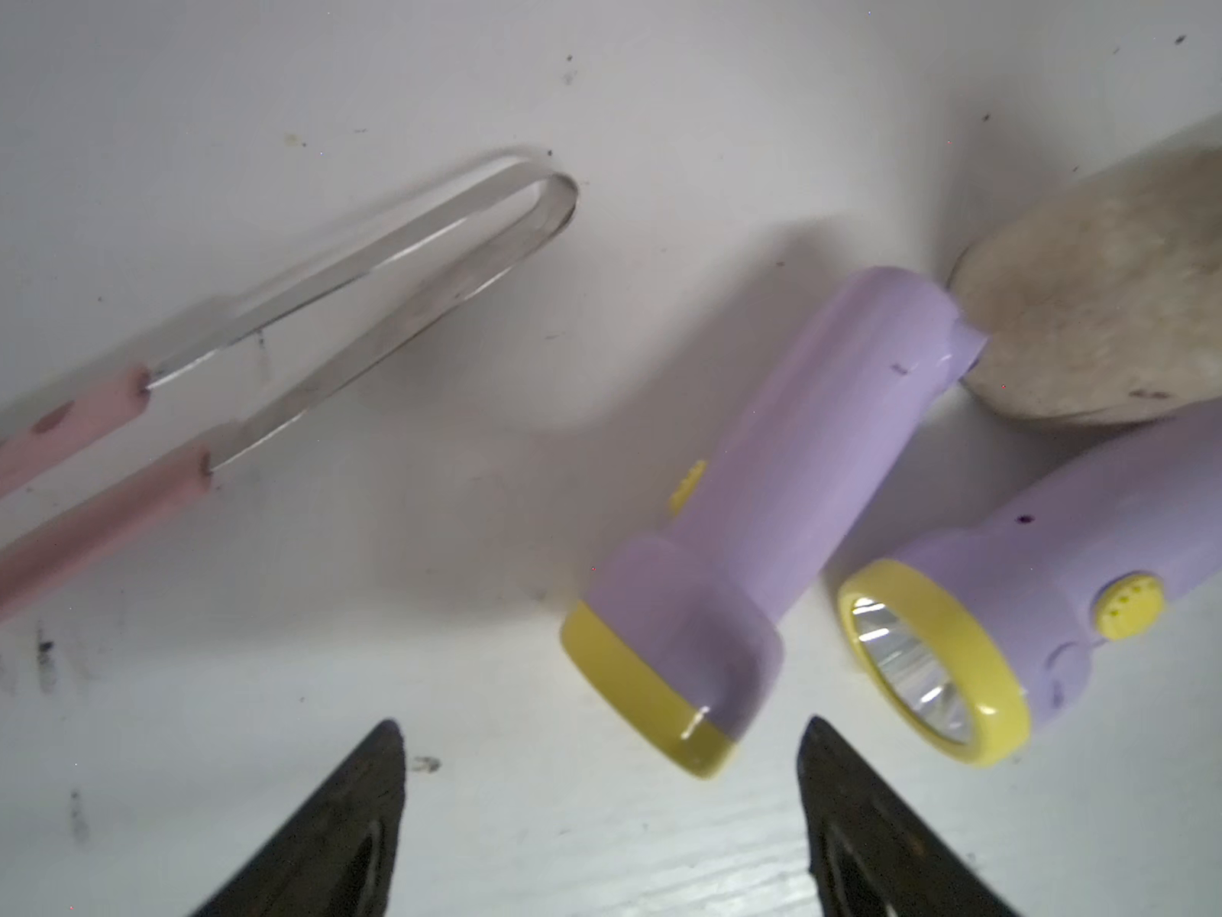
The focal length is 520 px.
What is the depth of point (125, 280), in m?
0.136
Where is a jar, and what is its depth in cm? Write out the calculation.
Position in the image: (1138, 292)
Endpoints: (1132, 155), (1191, 402)
Apparent size = sqrt((1191 - 1132)^2 + (402 - 155)^2) = 254 px
Actual size: about 5.4 cm
Distance = focal length * actual size / apparent size = 520 * 5.4 / 254 = 11.1 cm
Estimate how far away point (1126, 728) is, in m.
0.154
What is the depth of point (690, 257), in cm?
15.2
